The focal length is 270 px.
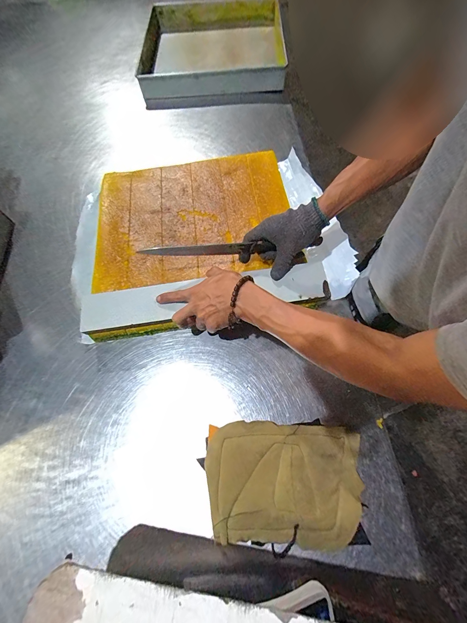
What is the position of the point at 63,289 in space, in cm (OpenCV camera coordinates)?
(-36.9, -4.8, 57.8)

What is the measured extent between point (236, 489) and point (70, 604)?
0.212m

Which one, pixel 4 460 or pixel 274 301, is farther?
pixel 4 460

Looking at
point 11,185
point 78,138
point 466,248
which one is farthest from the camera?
point 78,138

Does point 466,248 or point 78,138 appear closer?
point 466,248

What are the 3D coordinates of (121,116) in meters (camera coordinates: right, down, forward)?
(-0.351, -0.608, 0.830)

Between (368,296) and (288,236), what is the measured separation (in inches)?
7.52

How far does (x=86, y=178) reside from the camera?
2.349ft

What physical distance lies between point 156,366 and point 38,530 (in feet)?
0.944

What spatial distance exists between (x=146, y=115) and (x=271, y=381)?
866mm

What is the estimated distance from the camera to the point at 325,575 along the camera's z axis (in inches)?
14.28

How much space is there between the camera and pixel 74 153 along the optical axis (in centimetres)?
75.6

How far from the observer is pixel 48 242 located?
2.071 feet

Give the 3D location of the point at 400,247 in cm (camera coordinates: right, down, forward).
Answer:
(22.6, -8.7, 36.0)

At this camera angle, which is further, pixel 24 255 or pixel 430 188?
pixel 24 255

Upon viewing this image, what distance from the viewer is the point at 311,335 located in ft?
1.084

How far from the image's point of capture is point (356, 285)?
0.505 m

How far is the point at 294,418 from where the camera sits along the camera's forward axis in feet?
1.446

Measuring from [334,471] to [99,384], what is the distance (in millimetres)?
419

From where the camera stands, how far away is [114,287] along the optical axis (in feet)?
1.715

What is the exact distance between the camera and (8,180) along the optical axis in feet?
2.320

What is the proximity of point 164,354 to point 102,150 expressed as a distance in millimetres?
666

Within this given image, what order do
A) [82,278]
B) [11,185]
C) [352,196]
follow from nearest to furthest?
[352,196] < [82,278] < [11,185]
